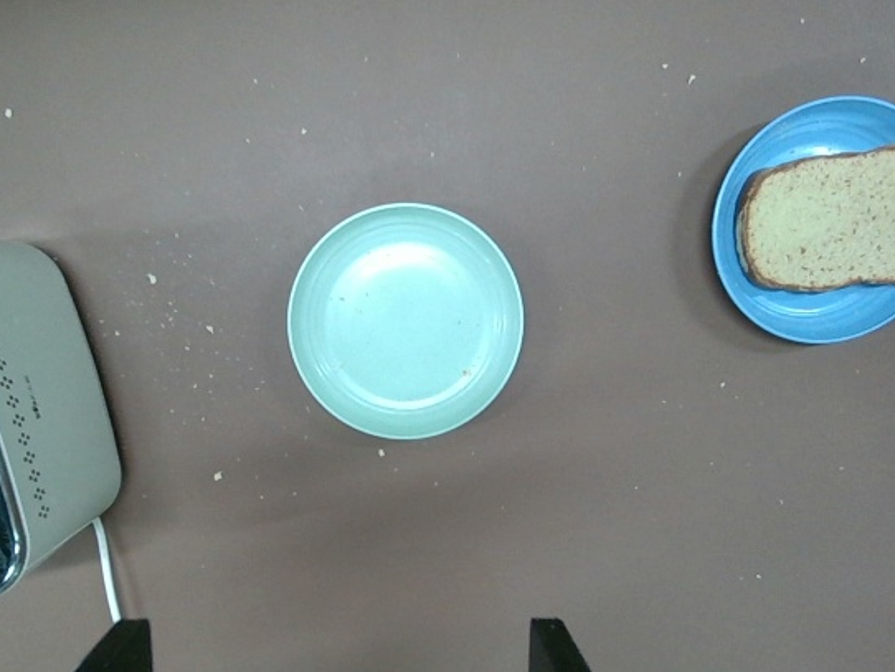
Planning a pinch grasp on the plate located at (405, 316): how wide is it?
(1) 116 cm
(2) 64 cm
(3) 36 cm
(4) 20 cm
(4)
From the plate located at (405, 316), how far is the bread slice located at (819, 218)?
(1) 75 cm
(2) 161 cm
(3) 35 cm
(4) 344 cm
(3)
